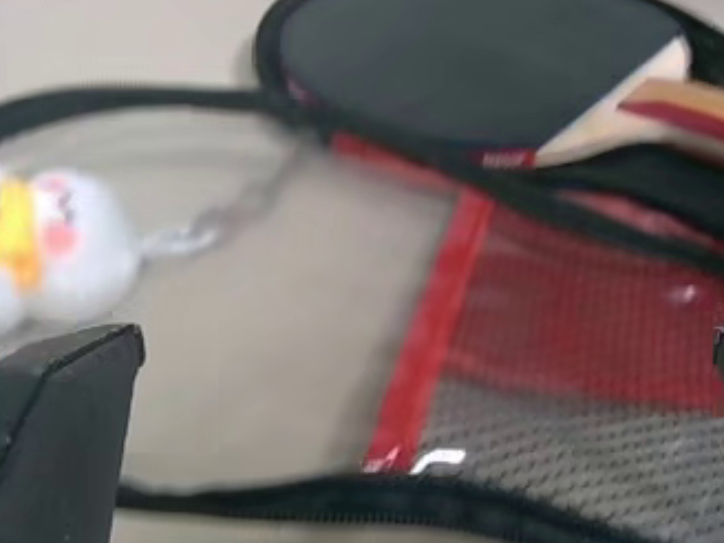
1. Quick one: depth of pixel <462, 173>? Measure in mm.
280 millimeters
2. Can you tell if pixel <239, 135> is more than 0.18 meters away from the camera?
yes
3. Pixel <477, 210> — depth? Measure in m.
0.270 meters
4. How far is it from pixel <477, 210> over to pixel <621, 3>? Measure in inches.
6.8 inches
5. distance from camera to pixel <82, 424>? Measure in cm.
8.3 centimeters
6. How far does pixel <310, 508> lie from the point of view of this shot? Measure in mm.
185 millimeters
